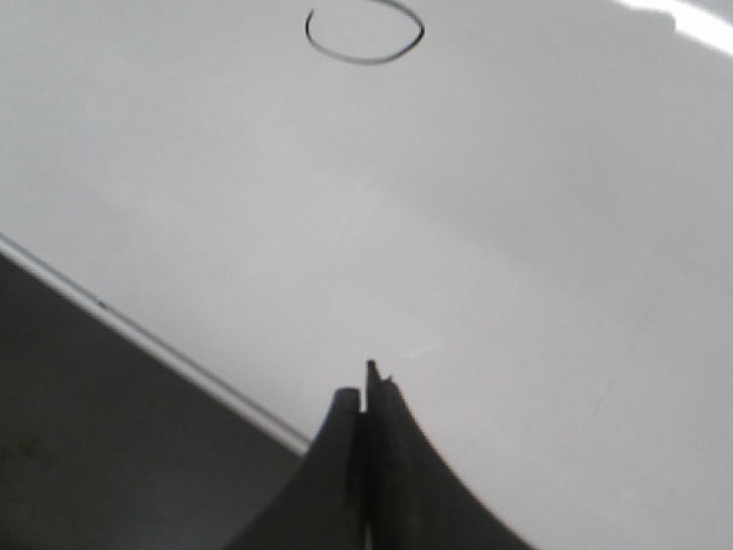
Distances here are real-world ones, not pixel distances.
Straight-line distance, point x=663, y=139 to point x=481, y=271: 4.7 inches.
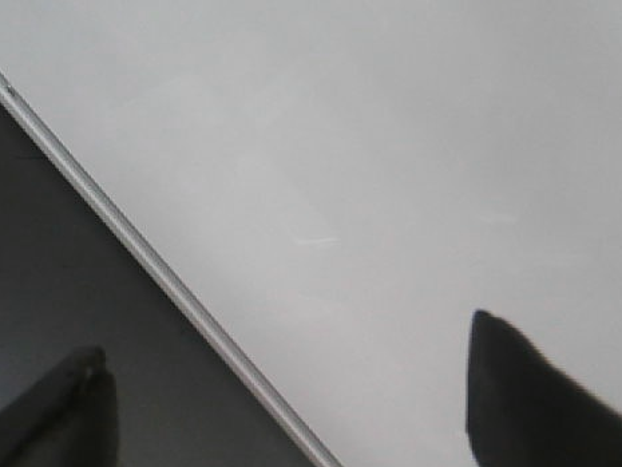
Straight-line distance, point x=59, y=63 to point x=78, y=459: 15.9 inches.
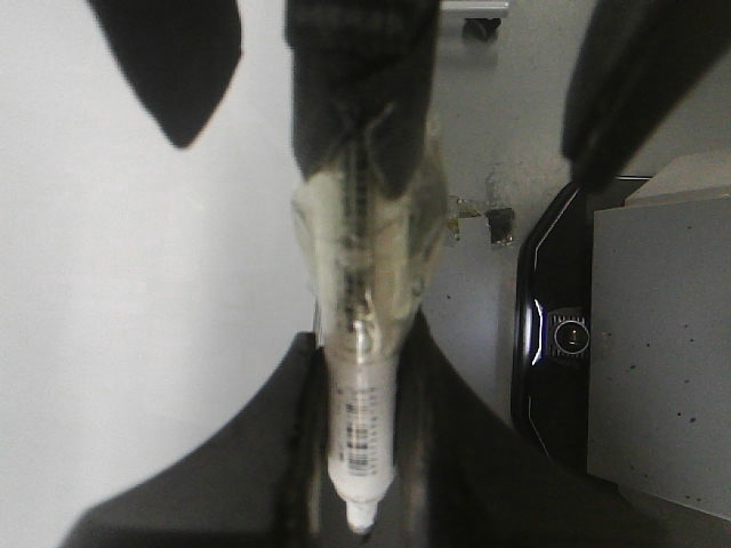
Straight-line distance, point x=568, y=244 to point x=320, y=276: 33.8 inches.
